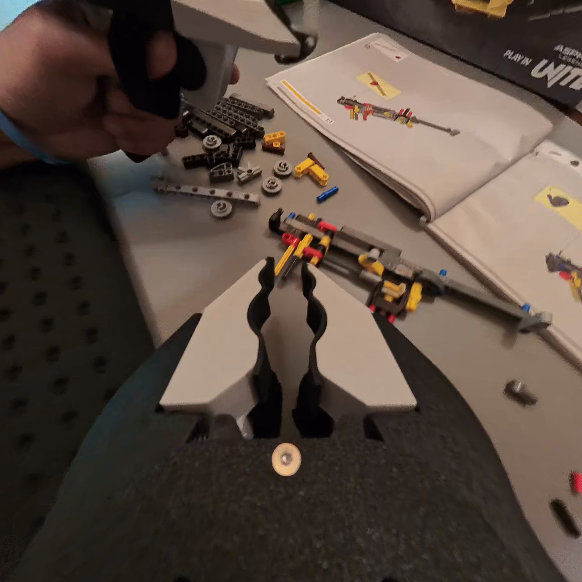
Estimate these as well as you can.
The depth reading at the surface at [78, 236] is 7in.
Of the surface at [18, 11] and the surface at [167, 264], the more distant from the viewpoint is the surface at [18, 11].
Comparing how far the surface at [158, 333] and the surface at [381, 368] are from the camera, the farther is the surface at [158, 333].
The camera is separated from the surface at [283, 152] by 10in.
